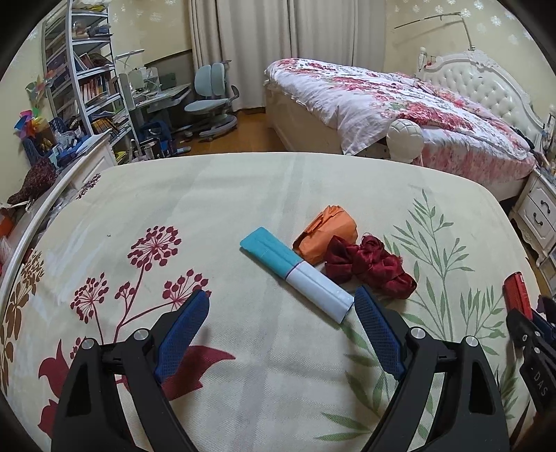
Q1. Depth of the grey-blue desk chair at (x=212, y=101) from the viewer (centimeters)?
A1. 181.2 cm

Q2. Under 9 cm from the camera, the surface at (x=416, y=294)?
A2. No

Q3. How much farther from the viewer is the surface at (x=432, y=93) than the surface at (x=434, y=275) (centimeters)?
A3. 100.3 cm

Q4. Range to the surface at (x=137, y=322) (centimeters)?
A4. 12.3 cm

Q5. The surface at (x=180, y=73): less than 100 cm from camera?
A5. No

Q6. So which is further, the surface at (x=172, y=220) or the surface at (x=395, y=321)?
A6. The surface at (x=172, y=220)

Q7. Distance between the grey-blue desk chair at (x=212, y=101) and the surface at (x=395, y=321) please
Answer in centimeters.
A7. 234.9 cm

